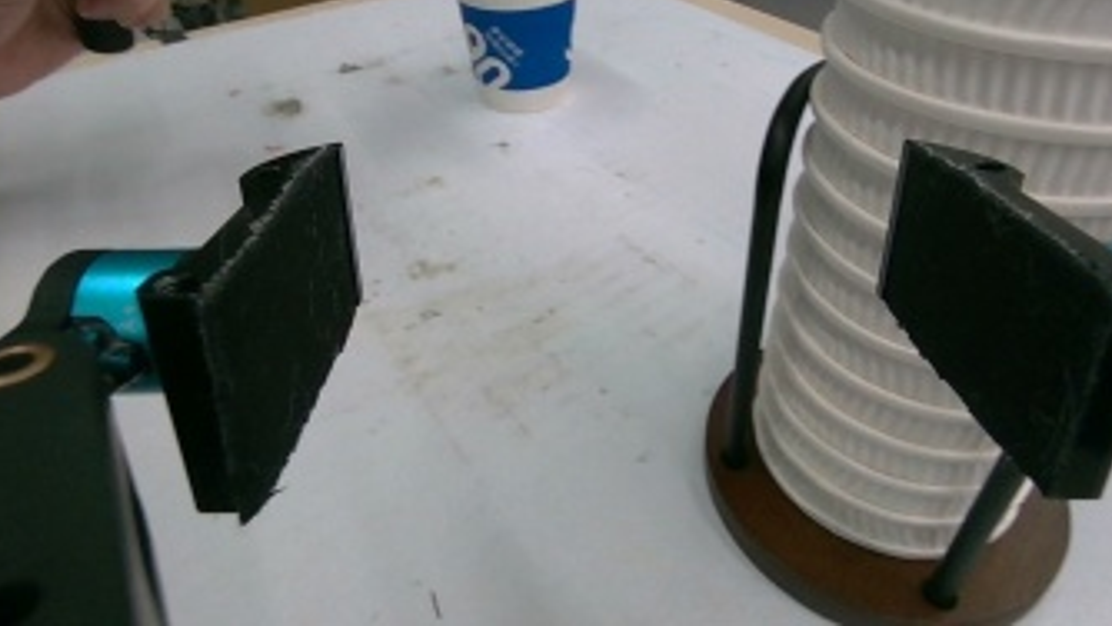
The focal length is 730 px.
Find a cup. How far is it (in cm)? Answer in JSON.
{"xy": [534, 31], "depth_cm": 42.4}
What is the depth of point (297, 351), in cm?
8.8
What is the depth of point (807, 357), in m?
0.188
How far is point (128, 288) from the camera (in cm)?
7.6
